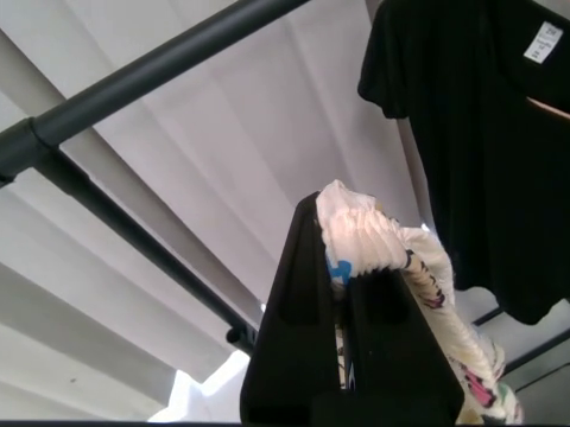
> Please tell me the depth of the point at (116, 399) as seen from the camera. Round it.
The point at (116, 399) sits about 1.14 m away.
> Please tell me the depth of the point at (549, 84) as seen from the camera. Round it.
The point at (549, 84) sits about 0.39 m away.
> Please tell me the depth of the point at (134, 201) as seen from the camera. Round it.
The point at (134, 201) sits about 0.80 m away.
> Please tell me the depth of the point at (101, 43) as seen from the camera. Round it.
The point at (101, 43) sits about 0.56 m away.
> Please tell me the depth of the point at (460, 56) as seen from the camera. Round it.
The point at (460, 56) sits about 0.42 m away.
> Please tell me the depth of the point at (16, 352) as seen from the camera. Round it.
The point at (16, 352) sits about 0.87 m away.
